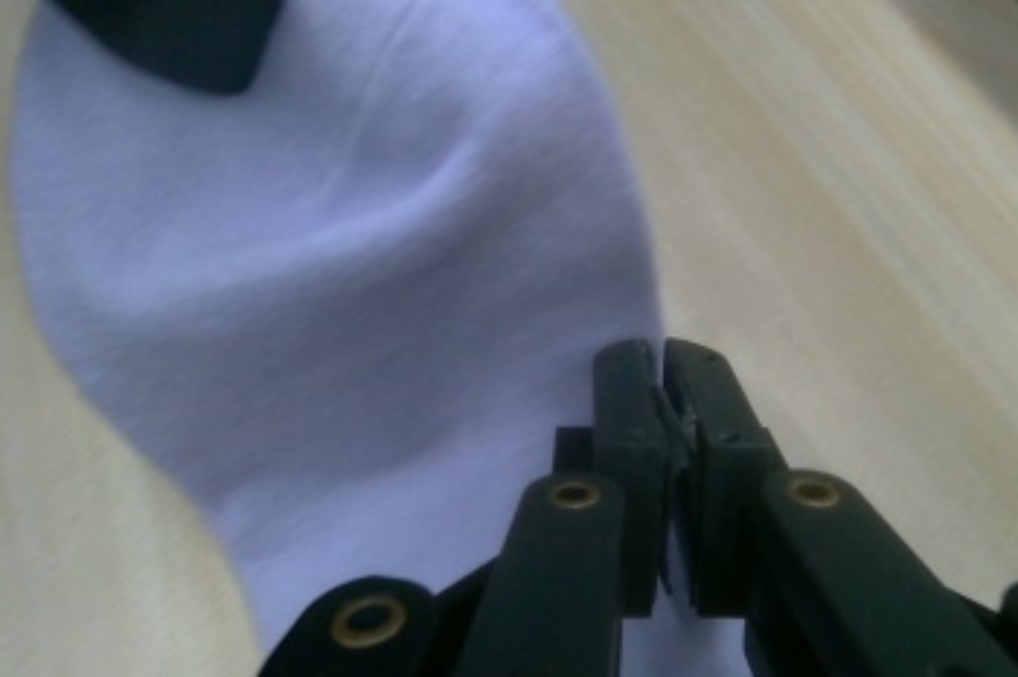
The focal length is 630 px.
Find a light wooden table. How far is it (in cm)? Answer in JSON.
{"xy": [908, 248], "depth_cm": 13.7}
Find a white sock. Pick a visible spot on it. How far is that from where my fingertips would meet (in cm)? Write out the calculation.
Where the fingertips would meet: at (645, 385), depth: about 11.2 cm
White sock: at (344, 274), depth: about 11.3 cm
Forward = object depth - fingertip depth = 11.3 - 11.2 = 0.1 cm
Right of the fingertips: about -5.4 cm
Down from the fingertips: about -2.0 cm
Total distance = sqrt(forward^2 + right^2 + down^2) = sqrt(0.1^2 + (-5.4)^2 + (-2.0)^2) = 5.8 cm
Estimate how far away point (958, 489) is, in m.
0.117
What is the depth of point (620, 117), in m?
0.151
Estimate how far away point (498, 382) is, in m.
0.107
